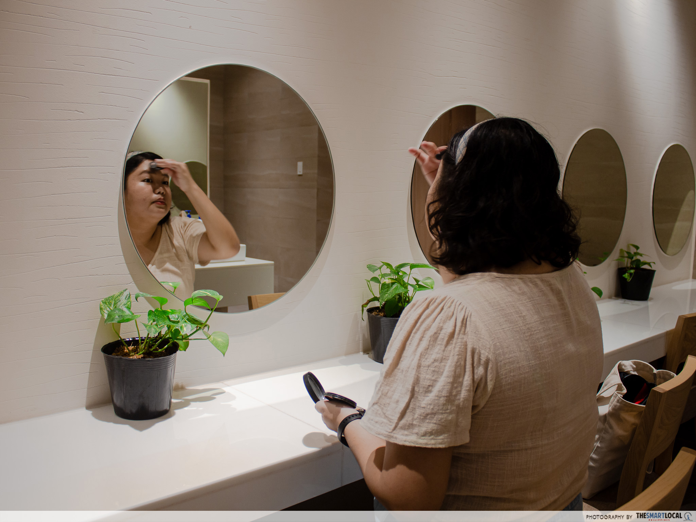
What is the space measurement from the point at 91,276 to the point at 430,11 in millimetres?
1514

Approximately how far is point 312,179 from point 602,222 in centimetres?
204

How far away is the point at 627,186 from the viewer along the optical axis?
304 cm

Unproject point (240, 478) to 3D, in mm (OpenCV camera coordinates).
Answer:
(-212, 427, 994)

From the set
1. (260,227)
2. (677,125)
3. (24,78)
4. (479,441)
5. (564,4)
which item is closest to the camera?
(479,441)

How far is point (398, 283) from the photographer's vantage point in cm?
167

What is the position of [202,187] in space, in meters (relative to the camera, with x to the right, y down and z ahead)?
(-0.41, -0.20, 1.41)

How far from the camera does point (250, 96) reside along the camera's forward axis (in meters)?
1.47

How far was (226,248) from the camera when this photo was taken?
148cm

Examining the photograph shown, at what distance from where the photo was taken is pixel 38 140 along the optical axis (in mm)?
1159

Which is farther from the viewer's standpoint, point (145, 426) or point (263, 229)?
point (263, 229)

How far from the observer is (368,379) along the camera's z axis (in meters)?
1.58

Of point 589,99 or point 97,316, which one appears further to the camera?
point 589,99

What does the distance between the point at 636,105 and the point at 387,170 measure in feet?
6.90

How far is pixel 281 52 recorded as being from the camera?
60.3 inches

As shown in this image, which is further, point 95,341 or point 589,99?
point 589,99

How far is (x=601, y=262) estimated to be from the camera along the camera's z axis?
291 cm

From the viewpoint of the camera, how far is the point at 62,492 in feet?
3.02

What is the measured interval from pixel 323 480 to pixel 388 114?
4.07 ft

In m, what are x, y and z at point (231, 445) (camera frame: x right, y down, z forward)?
(-0.26, 0.41, 1.12)

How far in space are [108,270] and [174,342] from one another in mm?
246

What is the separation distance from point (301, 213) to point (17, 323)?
2.65 feet

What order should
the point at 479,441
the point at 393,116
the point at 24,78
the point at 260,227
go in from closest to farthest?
1. the point at 479,441
2. the point at 24,78
3. the point at 260,227
4. the point at 393,116
